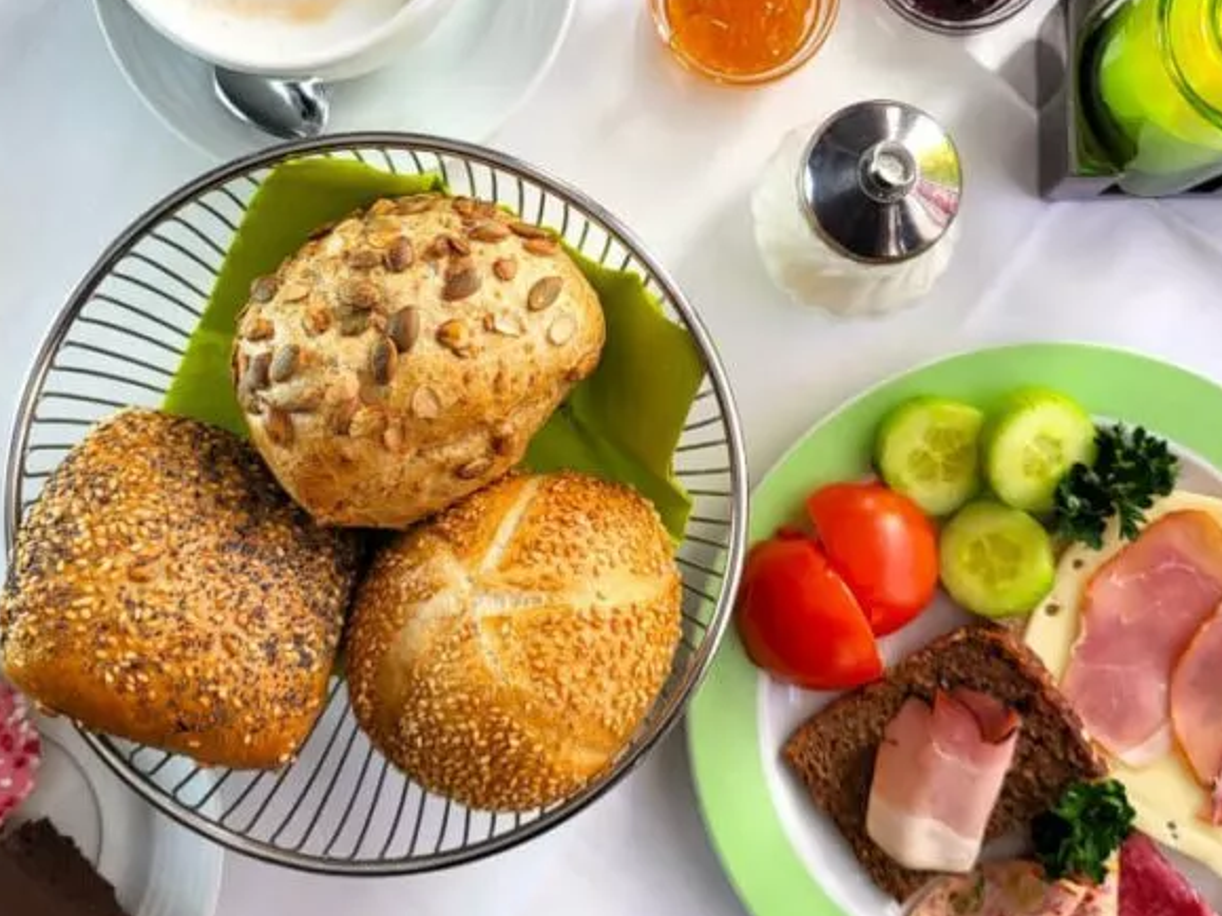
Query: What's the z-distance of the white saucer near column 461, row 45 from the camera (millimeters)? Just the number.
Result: 719
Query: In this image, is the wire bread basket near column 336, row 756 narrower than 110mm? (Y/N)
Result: N.
